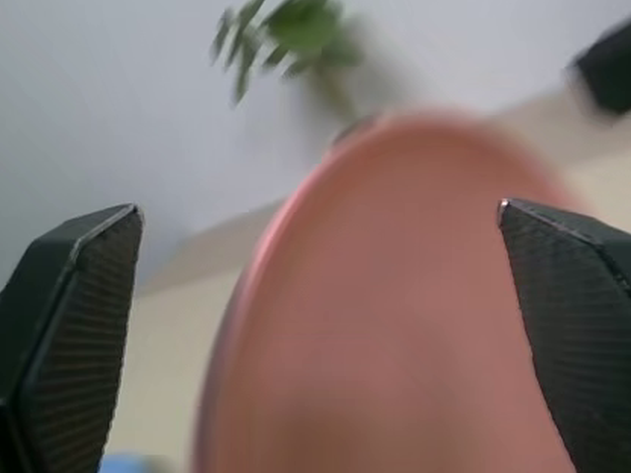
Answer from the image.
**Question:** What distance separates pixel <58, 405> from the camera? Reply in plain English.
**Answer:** Pixel <58, 405> sits 64 millimetres from the camera.

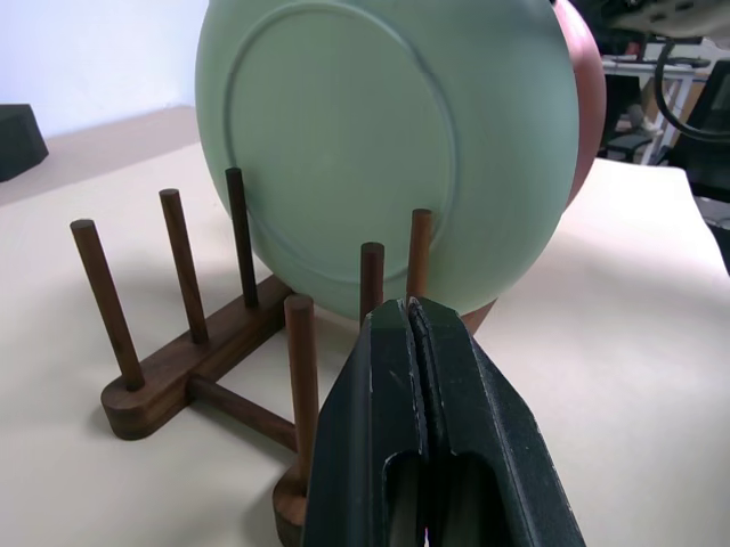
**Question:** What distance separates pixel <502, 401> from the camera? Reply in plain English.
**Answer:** Pixel <502, 401> sits 67 millimetres from the camera.

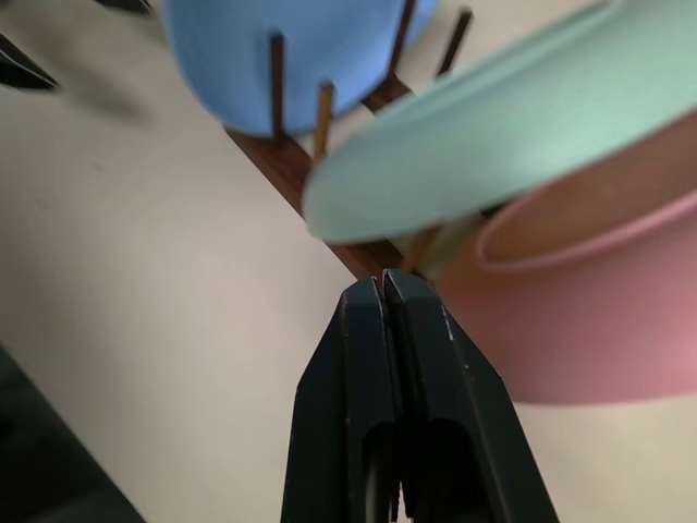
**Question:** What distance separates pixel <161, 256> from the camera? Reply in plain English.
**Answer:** Pixel <161, 256> sits 252 millimetres from the camera.

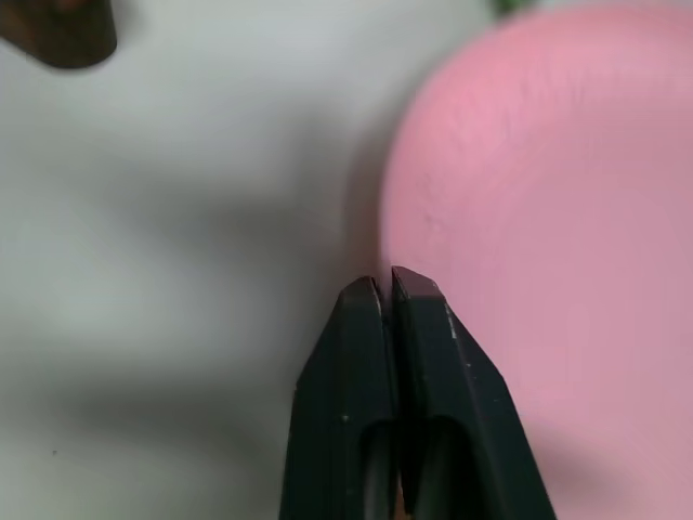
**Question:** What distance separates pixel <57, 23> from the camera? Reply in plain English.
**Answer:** Pixel <57, 23> sits 97 millimetres from the camera.

